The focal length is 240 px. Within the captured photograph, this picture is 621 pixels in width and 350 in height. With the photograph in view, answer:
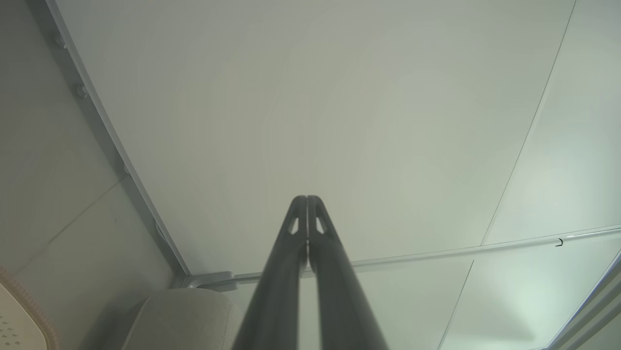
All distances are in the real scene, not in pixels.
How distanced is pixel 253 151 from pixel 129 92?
0.321 m

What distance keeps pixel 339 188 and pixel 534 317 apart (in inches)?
54.14

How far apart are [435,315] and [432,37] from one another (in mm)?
1226

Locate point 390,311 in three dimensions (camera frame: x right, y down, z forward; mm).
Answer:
(375, 598, 1112)

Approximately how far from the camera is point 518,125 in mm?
690

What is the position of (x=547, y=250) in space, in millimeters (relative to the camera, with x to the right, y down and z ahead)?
(957, 263, 917)

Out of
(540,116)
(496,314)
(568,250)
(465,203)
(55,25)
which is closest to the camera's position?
(55,25)

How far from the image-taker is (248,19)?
49.8 cm

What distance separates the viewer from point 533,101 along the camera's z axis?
655 millimetres

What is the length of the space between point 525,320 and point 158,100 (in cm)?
189.4

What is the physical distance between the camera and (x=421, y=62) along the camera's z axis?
0.577 meters

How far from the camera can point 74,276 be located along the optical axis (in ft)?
1.745

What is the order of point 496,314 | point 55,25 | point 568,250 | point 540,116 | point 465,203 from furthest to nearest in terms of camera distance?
point 496,314, point 568,250, point 465,203, point 540,116, point 55,25

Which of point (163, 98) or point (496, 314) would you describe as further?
point (496, 314)

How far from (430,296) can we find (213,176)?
41.76 inches

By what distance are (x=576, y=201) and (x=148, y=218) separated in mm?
1544

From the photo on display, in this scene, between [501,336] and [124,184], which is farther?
[501,336]

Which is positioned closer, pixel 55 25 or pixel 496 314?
pixel 55 25

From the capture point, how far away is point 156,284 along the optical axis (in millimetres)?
835

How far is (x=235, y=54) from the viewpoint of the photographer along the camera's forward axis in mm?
530

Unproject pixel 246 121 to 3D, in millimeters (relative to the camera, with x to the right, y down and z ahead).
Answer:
(-167, -166, 613)

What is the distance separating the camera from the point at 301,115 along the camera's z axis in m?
0.618

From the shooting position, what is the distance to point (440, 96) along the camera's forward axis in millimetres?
626
